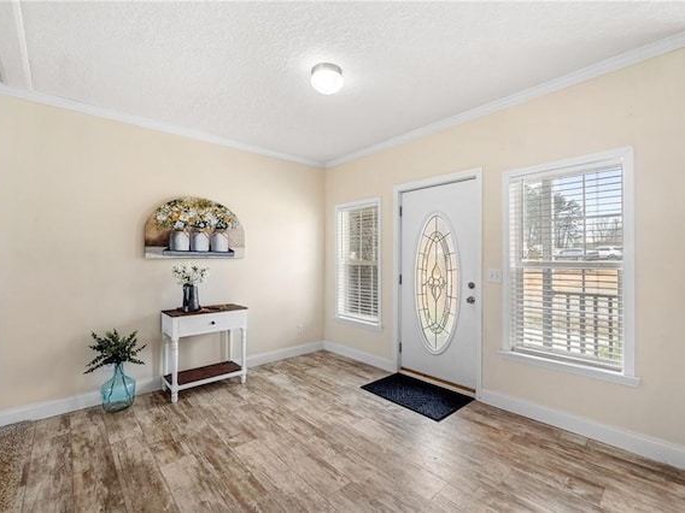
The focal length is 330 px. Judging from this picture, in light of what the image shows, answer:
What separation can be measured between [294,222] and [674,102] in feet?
12.3

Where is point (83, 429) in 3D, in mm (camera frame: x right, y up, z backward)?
(-2006, -1346, -2648)

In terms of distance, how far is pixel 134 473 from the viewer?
6.92 feet

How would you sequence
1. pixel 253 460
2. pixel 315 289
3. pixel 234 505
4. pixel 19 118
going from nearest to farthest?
pixel 234 505 → pixel 253 460 → pixel 19 118 → pixel 315 289

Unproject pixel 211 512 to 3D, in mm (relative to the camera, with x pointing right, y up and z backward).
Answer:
(-688, -1356, -1776)

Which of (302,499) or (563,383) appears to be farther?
(563,383)

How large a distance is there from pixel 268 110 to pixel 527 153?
2333mm

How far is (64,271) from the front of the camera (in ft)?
9.70

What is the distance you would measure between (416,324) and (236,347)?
83.3 inches

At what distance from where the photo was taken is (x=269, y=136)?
3794mm

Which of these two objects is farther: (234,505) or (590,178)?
(590,178)

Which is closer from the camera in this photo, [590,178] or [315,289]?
[590,178]

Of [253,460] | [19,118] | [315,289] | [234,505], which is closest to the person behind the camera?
[234,505]

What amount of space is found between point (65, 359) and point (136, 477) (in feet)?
4.96

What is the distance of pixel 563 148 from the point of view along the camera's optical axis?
8.21 feet

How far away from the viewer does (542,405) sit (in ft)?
8.50

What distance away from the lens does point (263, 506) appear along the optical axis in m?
1.81

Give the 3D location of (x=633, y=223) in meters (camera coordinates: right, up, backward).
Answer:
(2.00, 0.23, -2.18)

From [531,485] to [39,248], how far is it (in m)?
4.02

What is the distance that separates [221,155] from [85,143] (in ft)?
4.03

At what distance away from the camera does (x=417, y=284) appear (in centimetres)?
365

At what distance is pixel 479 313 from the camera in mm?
2989

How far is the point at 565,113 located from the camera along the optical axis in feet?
8.22
